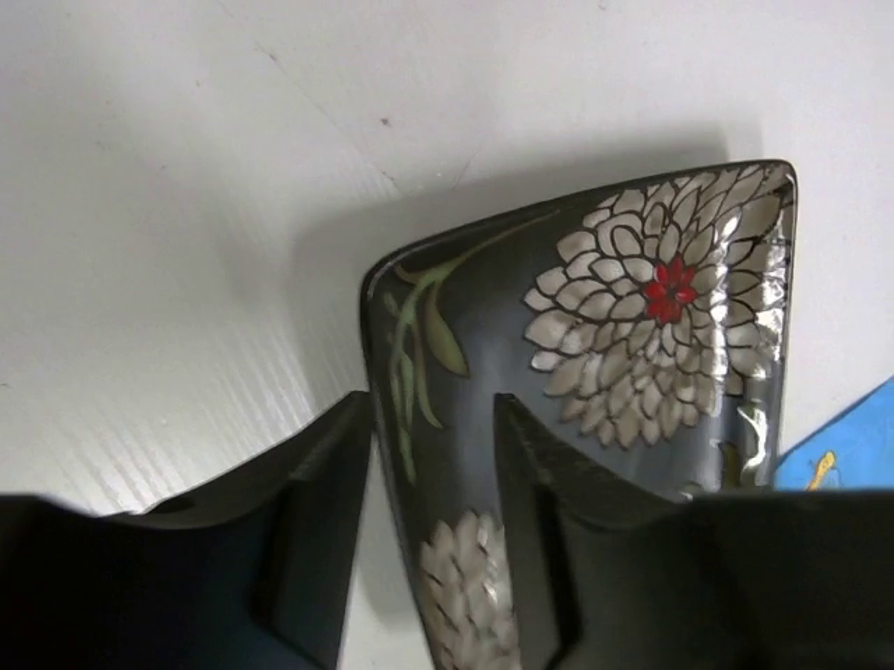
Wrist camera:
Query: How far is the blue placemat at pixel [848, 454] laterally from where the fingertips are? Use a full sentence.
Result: The side offset from the fingertips to the blue placemat at pixel [848, 454] works out to 26 centimeters right.
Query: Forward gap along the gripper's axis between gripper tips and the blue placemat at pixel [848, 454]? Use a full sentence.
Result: The approach depth from the fingertips to the blue placemat at pixel [848, 454] is about 8 centimeters.
